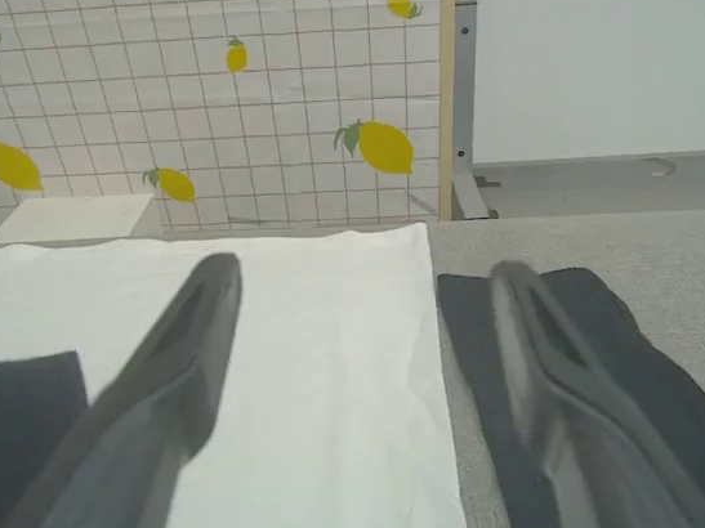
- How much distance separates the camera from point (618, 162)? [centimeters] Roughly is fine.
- 120 cm
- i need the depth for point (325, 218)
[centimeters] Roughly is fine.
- 102 cm
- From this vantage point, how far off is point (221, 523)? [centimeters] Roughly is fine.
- 27 cm
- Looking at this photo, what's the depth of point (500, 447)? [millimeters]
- 293 mm
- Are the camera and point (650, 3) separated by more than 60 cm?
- yes
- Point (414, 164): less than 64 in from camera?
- yes
